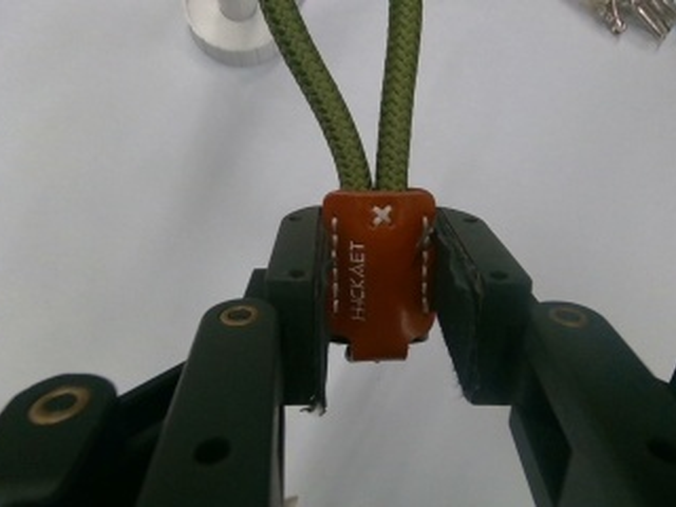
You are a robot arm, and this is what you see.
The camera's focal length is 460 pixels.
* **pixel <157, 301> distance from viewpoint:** 24.2cm
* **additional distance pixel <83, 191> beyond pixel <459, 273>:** 16.1cm
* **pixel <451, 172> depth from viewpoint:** 26.0cm
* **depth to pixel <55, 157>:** 24.7cm
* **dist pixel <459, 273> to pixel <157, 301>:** 19.7cm
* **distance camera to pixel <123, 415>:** 6.6cm
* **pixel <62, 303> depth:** 23.9cm
